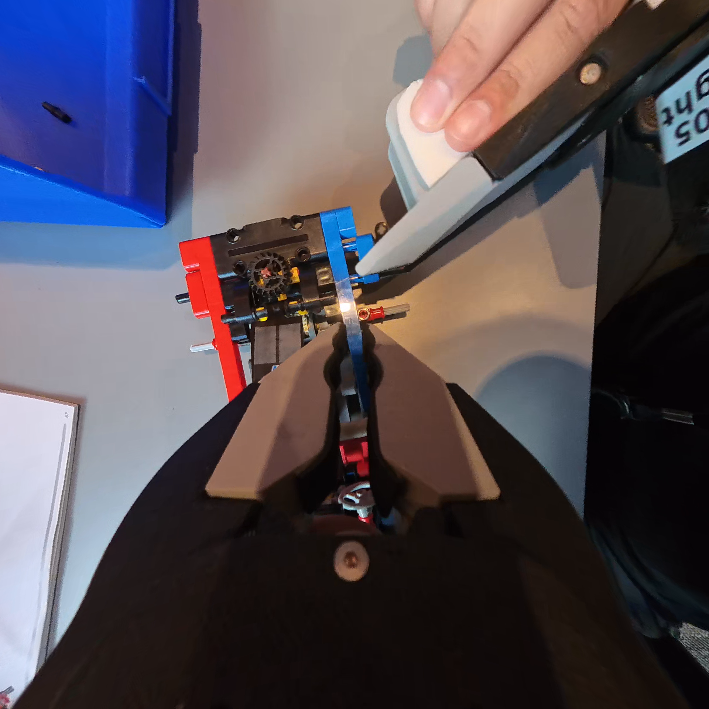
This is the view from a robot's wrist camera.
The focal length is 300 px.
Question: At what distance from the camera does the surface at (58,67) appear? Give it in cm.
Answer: 19.3 cm

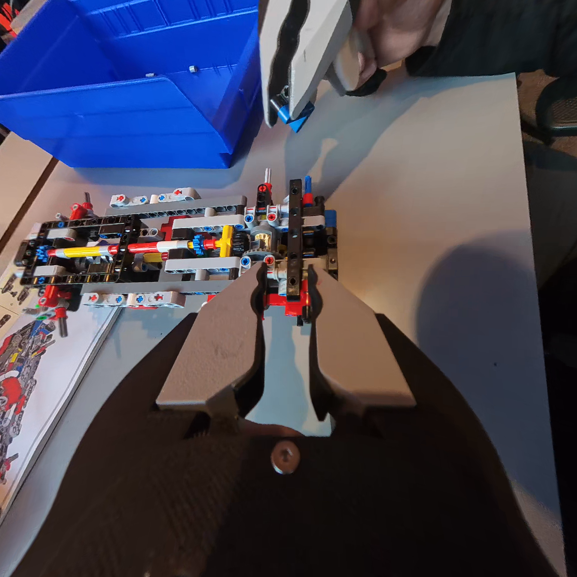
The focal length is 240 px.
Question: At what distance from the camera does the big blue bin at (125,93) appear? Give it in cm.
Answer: 20.4 cm

